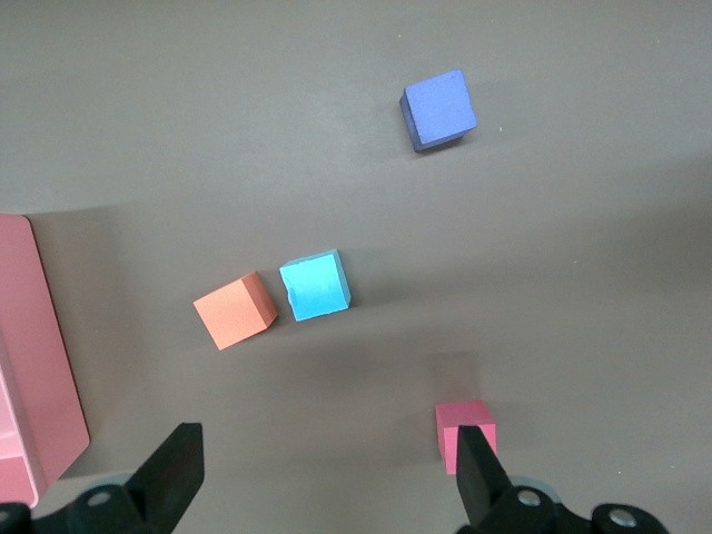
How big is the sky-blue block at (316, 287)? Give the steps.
Real size ≈ 6.2 cm
Edges: (307, 257), (324, 314)
Size in pixels = √((324 − 307)² + (314 − 257)²) = 59 px
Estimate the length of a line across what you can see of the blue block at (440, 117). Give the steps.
Real size ≈ 6.1 cm
Edges: (428, 80), (448, 141)
Size in pixels = √((448 − 428)² + (141 − 80)²) = 64 px
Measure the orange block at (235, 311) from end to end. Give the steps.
Real size ≈ 7.5 cm
Edges: (207, 326), (267, 296)
Size in pixels = √((267 − 207)² + (326 − 296)²) = 67 px
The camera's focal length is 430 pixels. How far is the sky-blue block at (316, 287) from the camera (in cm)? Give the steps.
Depth = focal length × real size / size in pixels = 430 × 6.2 / 59 = 45.2 cm
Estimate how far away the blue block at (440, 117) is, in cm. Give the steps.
Depth = focal length × real size / size in pixels = 430 × 6.1 / 64 = 41.0 cm
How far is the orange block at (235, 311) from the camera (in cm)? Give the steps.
Depth = focal length × real size / size in pixels = 430 × 7.5 / 67 = 48.1 cm
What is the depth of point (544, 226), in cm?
50.1
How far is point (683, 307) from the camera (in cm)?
51.5
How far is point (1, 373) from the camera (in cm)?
41.9
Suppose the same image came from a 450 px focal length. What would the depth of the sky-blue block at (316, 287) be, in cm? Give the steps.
Depth = focal length × real size / size in pixels = 450 × 6.2 / 59 = 47.3 cm
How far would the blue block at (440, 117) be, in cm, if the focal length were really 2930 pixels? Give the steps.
Depth = focal length × real size / size in pixels = 2930 × 6.1 / 64 = 279.3 cm
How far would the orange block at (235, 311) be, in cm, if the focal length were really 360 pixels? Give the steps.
Depth = focal length × real size / size in pixels = 360 × 7.5 / 67 = 40.3 cm
